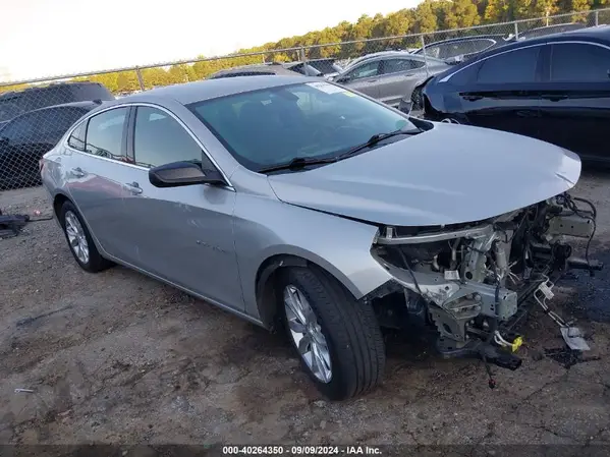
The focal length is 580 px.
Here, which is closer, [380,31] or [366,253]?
[366,253]

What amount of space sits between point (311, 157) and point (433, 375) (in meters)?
1.46

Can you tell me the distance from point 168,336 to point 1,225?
4.96m

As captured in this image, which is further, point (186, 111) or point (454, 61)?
point (454, 61)

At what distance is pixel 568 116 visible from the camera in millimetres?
6083

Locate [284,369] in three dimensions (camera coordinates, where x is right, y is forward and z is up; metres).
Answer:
(-0.13, 3.62, -0.88)

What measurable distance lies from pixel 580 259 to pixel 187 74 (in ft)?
52.3

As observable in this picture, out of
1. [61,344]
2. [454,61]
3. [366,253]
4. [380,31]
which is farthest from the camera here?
[380,31]

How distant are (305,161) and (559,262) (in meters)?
1.64

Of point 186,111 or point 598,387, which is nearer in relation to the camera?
point 598,387

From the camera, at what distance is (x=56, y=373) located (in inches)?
160

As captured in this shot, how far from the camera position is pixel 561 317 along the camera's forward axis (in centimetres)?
372

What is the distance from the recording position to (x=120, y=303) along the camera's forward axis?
505 cm

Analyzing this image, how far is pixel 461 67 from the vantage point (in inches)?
285

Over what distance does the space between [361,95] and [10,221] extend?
5.67 meters

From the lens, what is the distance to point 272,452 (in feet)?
9.59

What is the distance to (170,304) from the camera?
484cm

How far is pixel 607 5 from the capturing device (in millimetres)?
32860

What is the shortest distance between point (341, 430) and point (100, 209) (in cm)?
290

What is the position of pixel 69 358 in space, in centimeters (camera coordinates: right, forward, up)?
(-171, 423, -95)

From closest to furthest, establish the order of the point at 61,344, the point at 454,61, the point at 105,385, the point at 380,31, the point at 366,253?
the point at 366,253
the point at 105,385
the point at 61,344
the point at 454,61
the point at 380,31

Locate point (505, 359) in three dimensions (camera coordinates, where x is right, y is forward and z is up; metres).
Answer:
(0.98, 2.84, -0.64)

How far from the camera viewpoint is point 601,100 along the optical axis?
5825 mm
